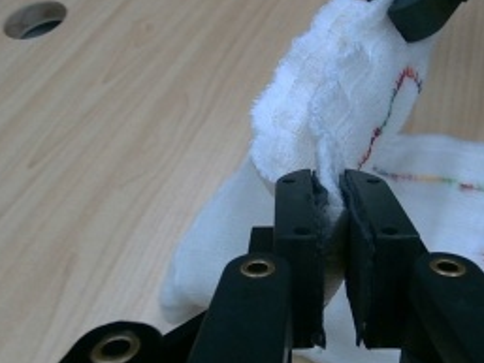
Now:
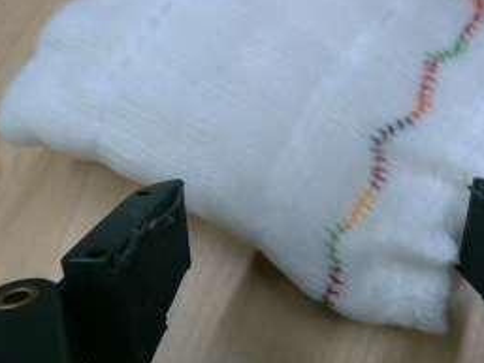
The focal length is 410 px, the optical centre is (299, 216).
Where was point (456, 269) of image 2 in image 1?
on the gripper
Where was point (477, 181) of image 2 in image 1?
on the gripper
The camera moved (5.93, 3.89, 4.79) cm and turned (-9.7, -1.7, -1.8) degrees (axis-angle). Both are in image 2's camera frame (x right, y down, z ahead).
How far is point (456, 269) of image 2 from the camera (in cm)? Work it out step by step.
Same point in image 1: it moves with the camera, so can't triangulate
Estimated depth: about 10.0 cm
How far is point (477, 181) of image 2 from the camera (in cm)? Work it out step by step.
Same point in image 1: it moves with the camera, so can't triangulate
Estimated depth: about 8.9 cm
